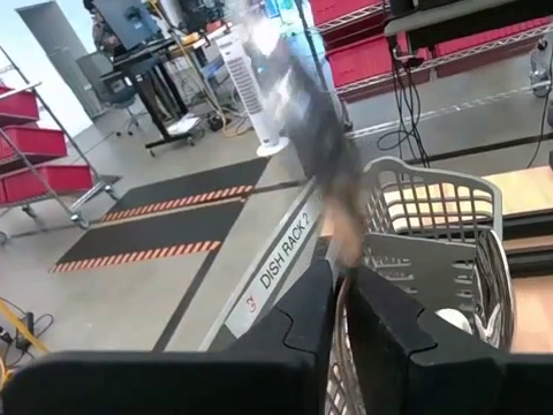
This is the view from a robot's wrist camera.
- The spot at (110, 243) — depth, in m?
- 2.70 m.
- How much is the distance from the spot at (179, 281) to the spot at (351, 58), in m?
- 1.50 m.
- i need the depth for the spot at (179, 281)
(in m)
- 2.02 m.
- Please report the distance between the lens and the spot at (516, 126). (in m)
- 1.95 m.
- I'd like the distance from the camera to the spot at (351, 58). (in m)
- 1.96 m.
- Guess how far the spot at (351, 107) is from the lens. (in m)
- 2.45 m.
- I'd like to know which is nearer the camera: the spot at (29, 127) or the spot at (182, 258).
- The spot at (182, 258).
- Distance of the spot at (110, 243) relative to the spot at (182, 258), in m?
- 0.81 m.
